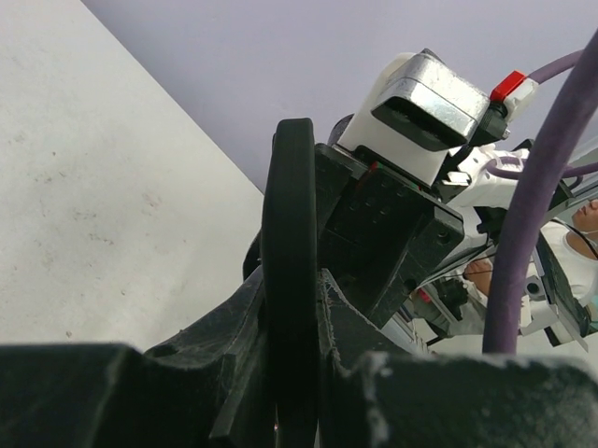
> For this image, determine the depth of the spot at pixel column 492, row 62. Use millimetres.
717
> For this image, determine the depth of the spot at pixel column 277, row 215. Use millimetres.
87
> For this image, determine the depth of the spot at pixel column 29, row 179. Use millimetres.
436
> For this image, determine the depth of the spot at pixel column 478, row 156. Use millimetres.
397
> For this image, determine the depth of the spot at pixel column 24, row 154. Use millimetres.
449
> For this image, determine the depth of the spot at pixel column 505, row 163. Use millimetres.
423
